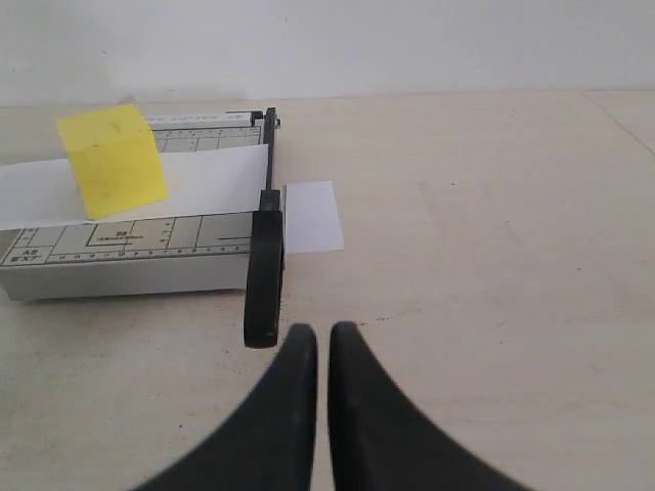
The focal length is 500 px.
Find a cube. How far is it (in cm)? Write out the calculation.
Position in the image: (111, 160)
Edges: (99, 109), (128, 209)
Size in pixels = sqrt((128 - 99)^2 + (209 - 109)^2) = 104 px
Actual size ≈ 8.1 cm
Distance from the camera = focal length * actual size / size in pixels = 500 * 8.1 / 104 = 38.9 cm
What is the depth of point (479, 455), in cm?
27.2
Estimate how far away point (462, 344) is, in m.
0.33
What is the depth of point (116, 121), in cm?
38.5
